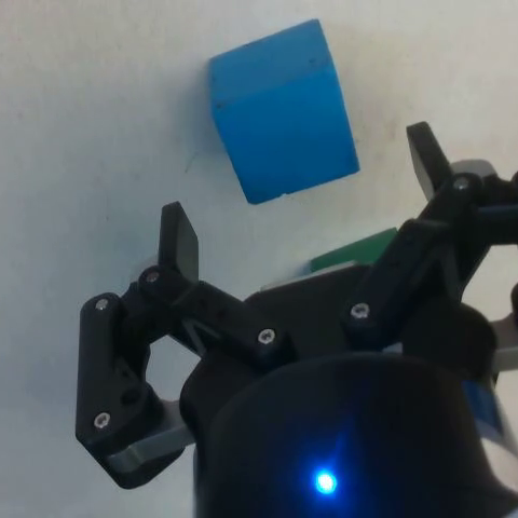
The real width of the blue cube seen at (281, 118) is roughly 49 mm.
